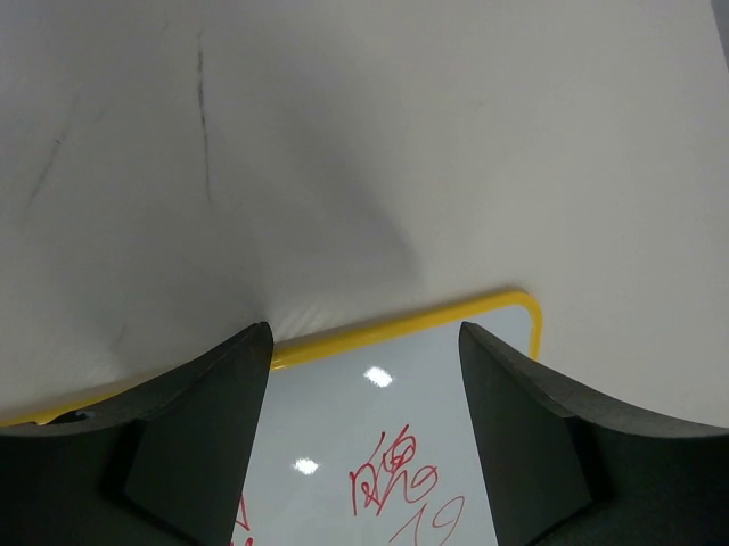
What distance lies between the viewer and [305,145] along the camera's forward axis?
0.138 meters

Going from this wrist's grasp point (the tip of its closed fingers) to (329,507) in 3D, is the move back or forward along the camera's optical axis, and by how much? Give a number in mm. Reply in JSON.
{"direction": "forward", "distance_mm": 43}

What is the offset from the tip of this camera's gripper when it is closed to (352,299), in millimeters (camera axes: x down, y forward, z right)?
(-10, 14, -4)

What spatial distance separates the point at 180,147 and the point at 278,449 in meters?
0.114

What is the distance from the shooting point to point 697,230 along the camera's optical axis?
0.818 feet

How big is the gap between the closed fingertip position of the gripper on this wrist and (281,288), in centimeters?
3.0

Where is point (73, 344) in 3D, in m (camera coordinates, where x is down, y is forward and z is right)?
(0.018, 0.128, -0.085)

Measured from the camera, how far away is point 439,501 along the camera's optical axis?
22.5cm

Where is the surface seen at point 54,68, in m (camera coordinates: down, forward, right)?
(-0.051, 0.107, -0.076)

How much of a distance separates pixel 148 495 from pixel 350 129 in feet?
0.374

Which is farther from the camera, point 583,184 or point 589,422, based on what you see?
point 583,184

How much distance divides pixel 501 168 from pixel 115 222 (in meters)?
0.136

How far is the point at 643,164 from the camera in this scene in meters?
0.211

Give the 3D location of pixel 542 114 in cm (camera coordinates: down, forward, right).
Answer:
(-6.5, 17.5, 6.9)

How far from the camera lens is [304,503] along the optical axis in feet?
0.608

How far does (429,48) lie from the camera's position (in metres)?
0.146

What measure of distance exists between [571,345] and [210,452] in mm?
195

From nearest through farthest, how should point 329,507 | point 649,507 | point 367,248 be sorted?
point 649,507, point 367,248, point 329,507

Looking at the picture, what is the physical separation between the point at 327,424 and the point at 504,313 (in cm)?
9.1

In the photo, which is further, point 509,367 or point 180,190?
point 180,190

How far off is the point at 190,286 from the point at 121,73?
0.198 feet

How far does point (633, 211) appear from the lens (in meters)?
0.219

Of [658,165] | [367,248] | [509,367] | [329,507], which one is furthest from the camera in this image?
[658,165]

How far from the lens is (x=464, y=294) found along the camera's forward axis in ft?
0.614

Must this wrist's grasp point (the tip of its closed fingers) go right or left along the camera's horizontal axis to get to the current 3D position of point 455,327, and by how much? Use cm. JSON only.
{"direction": "right", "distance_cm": 3.9}

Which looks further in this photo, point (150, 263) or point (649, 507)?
point (150, 263)

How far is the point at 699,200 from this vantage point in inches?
9.50
